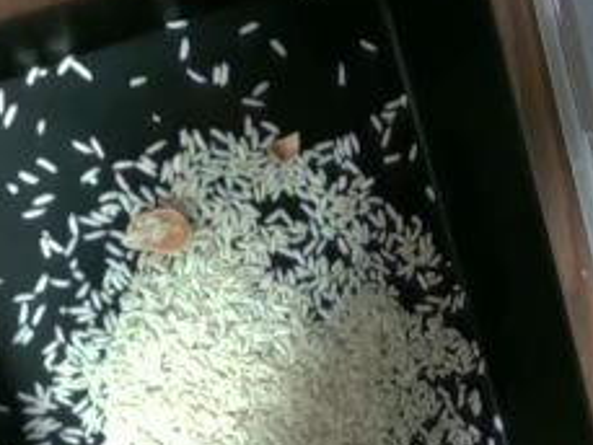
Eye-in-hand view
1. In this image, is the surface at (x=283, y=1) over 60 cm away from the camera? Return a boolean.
false
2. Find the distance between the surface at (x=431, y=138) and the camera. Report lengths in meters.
Roughly 0.299 m.
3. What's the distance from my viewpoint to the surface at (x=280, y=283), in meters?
It's about 0.281 m away.
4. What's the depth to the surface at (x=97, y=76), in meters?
About 0.255 m.
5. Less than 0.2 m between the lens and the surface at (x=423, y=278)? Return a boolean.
false
